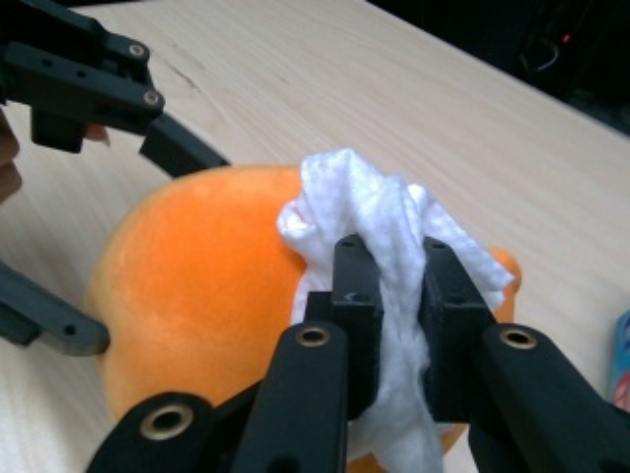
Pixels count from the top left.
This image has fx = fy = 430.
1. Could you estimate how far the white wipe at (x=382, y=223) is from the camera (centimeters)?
About 9.4 centimeters
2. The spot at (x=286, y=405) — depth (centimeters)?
About 5.4 centimeters
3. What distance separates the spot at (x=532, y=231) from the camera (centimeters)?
About 30.7 centimeters
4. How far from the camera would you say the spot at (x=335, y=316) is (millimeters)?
About 73 millimeters
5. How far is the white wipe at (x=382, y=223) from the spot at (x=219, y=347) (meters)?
About 0.048 meters
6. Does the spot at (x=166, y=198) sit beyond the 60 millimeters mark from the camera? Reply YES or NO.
YES
